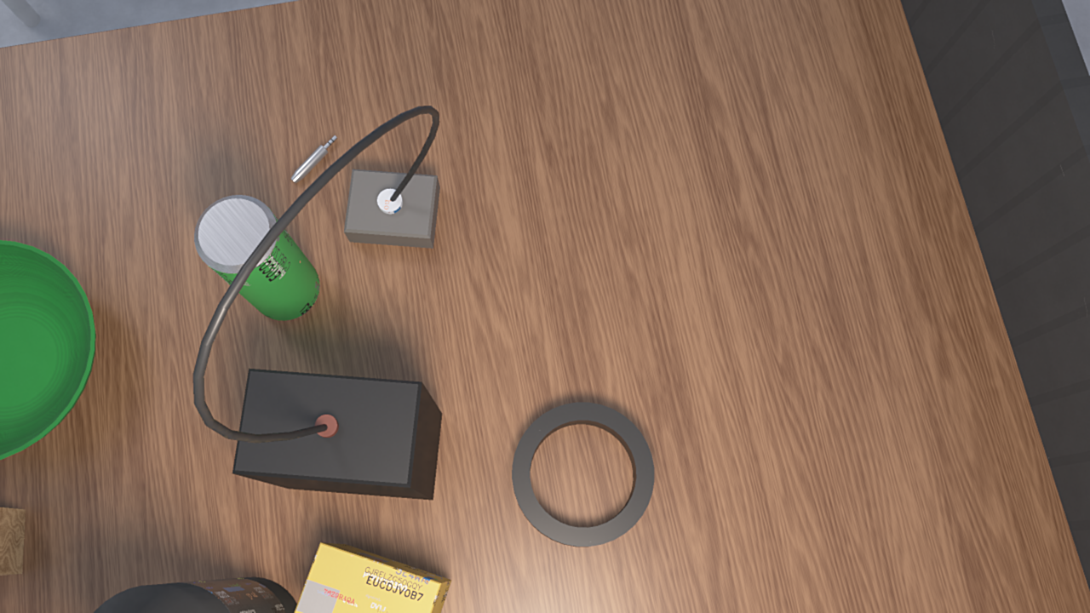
What's the camera's distance to the can at pixel 278,272? Answer in m. 0.634 meters
So how far away from us is the plug at pixel 312,161 in this picture? Answer in m. 0.753 meters
Of the spot at 435,469 and the spot at 433,595, which has the smaller depth? the spot at 433,595
Identify the one closer to the camera: the spot at 1002,590 or the spot at 407,469. the spot at 407,469
distance the spot at 648,449 and the plug at pixel 312,161
Answer in m. 0.345 meters
Compute the depth of the spot at 261,293 in camera coordinates. Answer in m. 0.649 meters
